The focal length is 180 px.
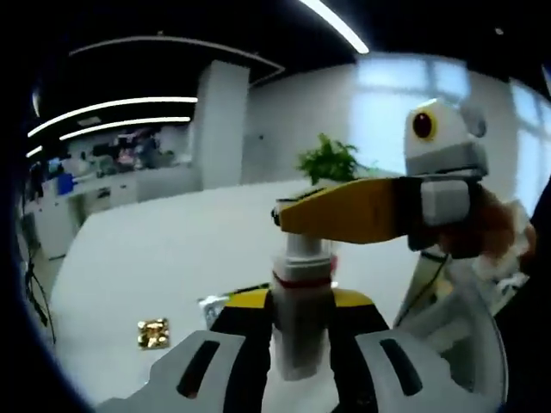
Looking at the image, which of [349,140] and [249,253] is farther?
[349,140]

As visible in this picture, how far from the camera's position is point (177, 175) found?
3.486 ft

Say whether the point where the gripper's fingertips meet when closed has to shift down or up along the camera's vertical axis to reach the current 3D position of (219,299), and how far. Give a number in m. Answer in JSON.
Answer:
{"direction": "down", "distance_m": 0.113}

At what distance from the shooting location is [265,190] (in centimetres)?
116.1

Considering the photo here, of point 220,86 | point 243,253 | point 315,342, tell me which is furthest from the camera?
point 220,86

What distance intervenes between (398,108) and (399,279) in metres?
2.20

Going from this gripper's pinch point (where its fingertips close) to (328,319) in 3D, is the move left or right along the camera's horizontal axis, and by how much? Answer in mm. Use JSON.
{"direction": "right", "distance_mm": 21}

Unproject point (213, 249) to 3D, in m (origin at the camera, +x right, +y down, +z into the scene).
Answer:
(-0.223, 0.102, 0.458)

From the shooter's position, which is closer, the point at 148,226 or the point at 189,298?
the point at 189,298

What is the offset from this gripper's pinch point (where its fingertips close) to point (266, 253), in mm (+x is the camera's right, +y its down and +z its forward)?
(-72, 59, 347)

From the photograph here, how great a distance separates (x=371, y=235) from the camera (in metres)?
0.07

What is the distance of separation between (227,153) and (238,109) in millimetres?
730

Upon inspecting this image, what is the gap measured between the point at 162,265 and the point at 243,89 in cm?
292.9

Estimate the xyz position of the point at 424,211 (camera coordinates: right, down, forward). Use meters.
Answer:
(0.058, 0.000, 0.067)

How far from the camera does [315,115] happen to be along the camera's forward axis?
242.1cm

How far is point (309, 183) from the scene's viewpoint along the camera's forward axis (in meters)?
1.52

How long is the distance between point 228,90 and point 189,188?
6.490ft

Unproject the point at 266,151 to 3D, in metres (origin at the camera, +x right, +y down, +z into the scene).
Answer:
(-0.501, -1.066, 3.109)

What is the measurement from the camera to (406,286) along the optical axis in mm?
349

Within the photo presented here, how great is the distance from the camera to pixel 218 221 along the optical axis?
0.64 m

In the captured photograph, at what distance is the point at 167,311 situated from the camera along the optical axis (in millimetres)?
233

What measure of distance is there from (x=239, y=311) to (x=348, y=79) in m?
2.81

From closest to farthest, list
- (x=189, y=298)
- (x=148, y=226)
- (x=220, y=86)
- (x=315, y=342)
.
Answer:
1. (x=315, y=342)
2. (x=189, y=298)
3. (x=148, y=226)
4. (x=220, y=86)

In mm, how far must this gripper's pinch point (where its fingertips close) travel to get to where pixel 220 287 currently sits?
270

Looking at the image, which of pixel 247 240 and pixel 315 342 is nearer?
pixel 315 342

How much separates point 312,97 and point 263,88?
48.89 inches

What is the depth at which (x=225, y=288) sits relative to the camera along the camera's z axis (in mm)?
326
